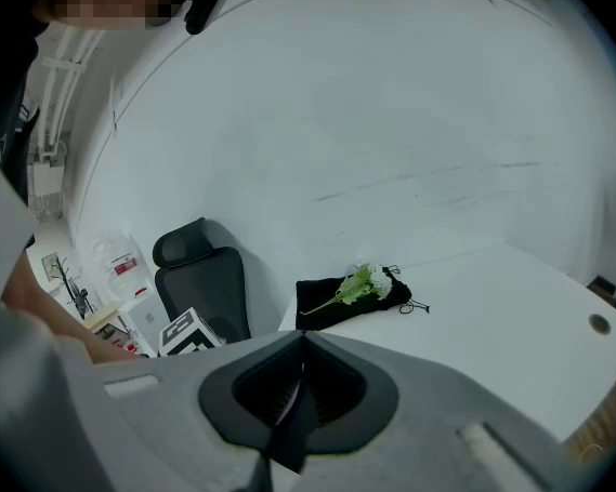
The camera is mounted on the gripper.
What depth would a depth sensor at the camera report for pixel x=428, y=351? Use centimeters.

23.3

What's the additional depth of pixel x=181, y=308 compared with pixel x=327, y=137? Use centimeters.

18.7

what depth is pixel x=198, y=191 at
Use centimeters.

61.0

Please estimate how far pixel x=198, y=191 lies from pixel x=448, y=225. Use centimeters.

98.3

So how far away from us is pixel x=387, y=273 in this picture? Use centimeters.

49.7

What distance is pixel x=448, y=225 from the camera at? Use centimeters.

46.8

